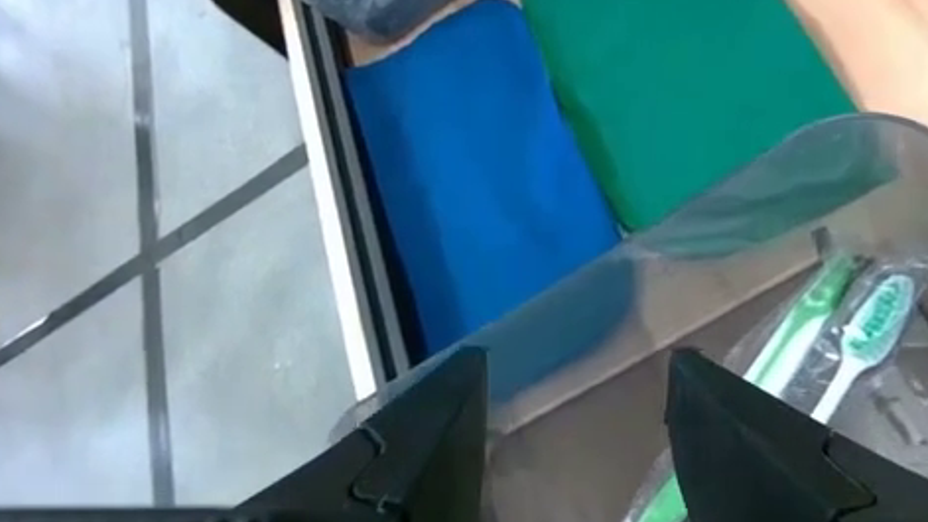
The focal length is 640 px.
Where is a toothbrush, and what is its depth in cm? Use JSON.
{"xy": [873, 329], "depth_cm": 20.2}
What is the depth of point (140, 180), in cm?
206.2
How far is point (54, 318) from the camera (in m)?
2.068
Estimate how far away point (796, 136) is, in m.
0.161
